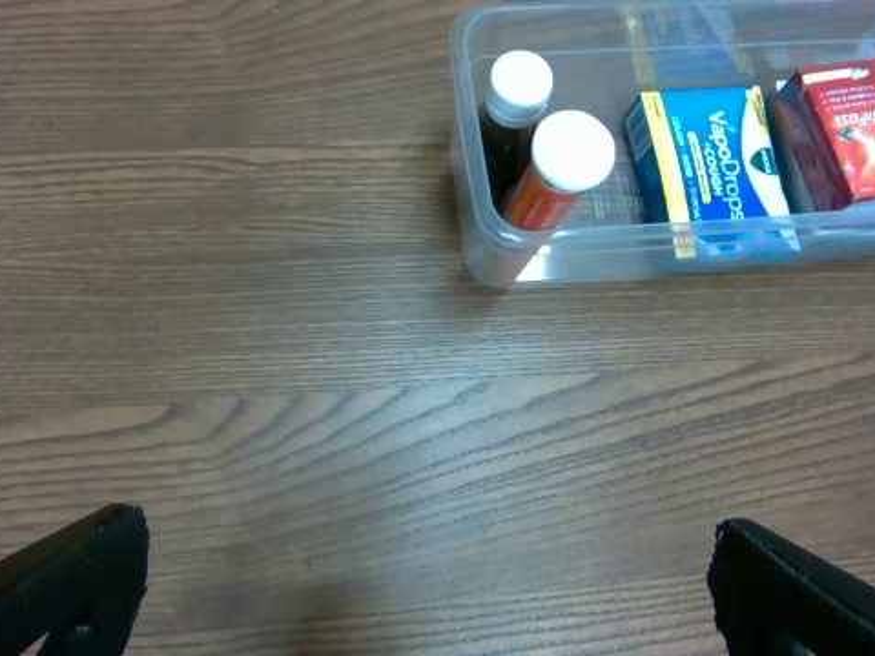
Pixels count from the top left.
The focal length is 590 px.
**Question:** Along the direction of approach, how far does the white ribbed cap at 520,75 lie ahead of the tips? I need it in inches. Answer in JSON.
**Answer:** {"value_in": 8.9}

**Question:** Before grasping the white ribbed cap at 520,75, what lateral and vertical alignment move is needed? I need it in inches. Answer in JSON. Positive means right and down.
**Answer:** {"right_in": 1.7, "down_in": -2.3}

**Question:** Should the end effector go left or right so it's aligned with the container at 633,46? Answer in JSON.
**Answer:** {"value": "right"}

**Question:** i need the depth for the container at 633,46
I need it in inches. Answer in JSON.
**Answer:** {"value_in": 13.1}

